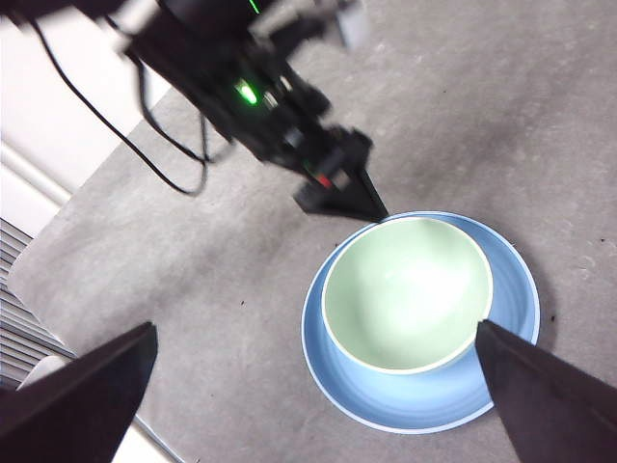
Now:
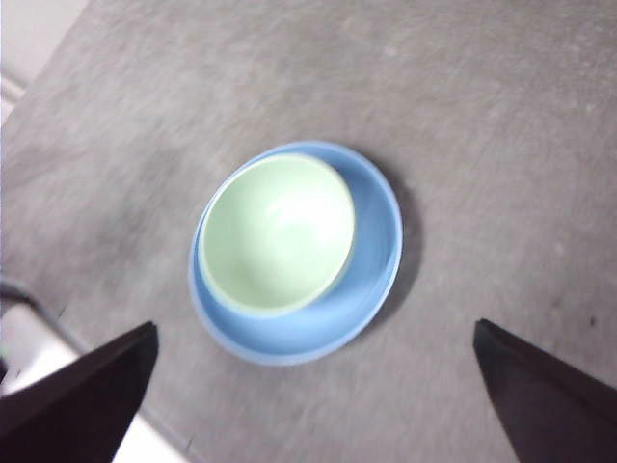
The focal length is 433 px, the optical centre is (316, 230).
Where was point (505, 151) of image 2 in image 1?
[472, 192]
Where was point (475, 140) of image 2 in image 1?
[448, 186]
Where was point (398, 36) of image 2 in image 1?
[386, 120]
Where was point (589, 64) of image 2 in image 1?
[533, 126]
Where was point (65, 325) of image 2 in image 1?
hidden
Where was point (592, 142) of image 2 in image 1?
[540, 179]
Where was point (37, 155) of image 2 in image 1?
[88, 228]
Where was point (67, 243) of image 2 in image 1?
[105, 295]
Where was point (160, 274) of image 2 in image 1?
[185, 312]
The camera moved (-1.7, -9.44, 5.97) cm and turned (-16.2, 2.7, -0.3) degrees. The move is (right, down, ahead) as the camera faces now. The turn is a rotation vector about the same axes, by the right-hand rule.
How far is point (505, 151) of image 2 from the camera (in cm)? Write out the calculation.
Match in image 1: (472, 192)
Lens distortion: small
Corrected for the turn = (472, 192) rotated by (16.2, -2.7, 0.3) degrees = (459, 64)
Disparity in y = 64 - 151 = -87 px
Pixels from centre = 64 - 230 = -166 px
Depth = (focal length * move down - pixels from centre * move ahead) / disparity = (433 * (-9.44) - (-166) * 5.97) / (-87) = (-4087.52 - (-991.02)) / (-87) = -3096.5 / (-87) = 35.6 cm
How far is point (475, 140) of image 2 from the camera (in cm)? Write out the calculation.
Match in image 1: (448, 186)
Lens distortion: small
Corrected for the turn = (448, 186) rotated by (16.2, -2.7, 0.3) degrees = (435, 57)
Disparity in y = 57 - 140 = -83 px
Pixels from centre = 57 - 230 = -173 px
Depth = (focal length * move down - pixels from centre * move ahead) / disparity = (433 * (-9.44) - (-173) * 5.97) / (-83) = (-4087.52 - (-1032.81)) / (-83) = -3054.71 / (-83) = 36.8 cm
